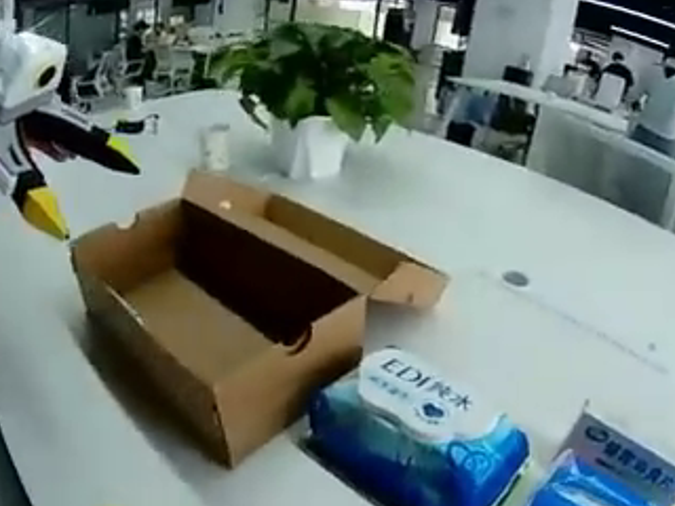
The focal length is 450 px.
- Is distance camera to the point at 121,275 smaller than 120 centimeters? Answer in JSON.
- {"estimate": true}
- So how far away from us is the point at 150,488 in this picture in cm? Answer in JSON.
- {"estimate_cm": 27.7}
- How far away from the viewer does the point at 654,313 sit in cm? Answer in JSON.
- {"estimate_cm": 53.2}
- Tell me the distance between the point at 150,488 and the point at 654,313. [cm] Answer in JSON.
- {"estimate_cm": 66.6}
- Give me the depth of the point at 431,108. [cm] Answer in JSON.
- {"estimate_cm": 504.3}
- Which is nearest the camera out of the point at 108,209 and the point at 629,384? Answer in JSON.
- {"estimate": "point at 629,384"}
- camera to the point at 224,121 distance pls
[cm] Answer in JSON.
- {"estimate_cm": 128.2}
